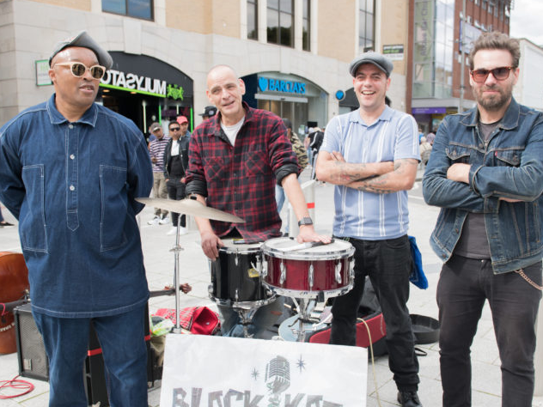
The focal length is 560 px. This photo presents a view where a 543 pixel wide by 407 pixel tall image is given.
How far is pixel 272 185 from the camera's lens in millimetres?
3721

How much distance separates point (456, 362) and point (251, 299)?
4.33 feet

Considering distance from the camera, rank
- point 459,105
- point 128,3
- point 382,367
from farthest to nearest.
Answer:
point 459,105
point 128,3
point 382,367

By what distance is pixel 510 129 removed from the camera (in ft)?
8.88

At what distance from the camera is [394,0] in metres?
32.3

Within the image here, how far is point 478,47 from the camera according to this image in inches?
106

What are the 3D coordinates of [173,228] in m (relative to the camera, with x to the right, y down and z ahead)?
(-1.70, 0.44, 9.73)

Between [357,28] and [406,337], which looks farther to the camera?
[357,28]

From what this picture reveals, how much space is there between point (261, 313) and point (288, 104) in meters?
22.0

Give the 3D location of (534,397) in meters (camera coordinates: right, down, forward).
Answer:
(1.70, 1.26, 3.59)

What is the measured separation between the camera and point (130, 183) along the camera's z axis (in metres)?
2.96

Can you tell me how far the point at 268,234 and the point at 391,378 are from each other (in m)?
1.35

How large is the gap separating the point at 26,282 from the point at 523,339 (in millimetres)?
3517

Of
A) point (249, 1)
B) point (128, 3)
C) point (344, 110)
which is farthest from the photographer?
point (344, 110)

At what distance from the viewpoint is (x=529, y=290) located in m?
2.67

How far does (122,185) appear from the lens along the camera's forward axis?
2.84 meters

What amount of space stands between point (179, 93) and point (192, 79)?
0.89 meters

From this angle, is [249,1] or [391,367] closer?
[391,367]

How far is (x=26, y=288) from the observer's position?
4298 millimetres

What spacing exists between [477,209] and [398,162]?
0.59 metres

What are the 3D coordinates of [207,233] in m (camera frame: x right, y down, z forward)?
(-0.41, 0.19, 3.59)

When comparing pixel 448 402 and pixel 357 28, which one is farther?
pixel 357 28

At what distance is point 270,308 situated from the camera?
4.09m
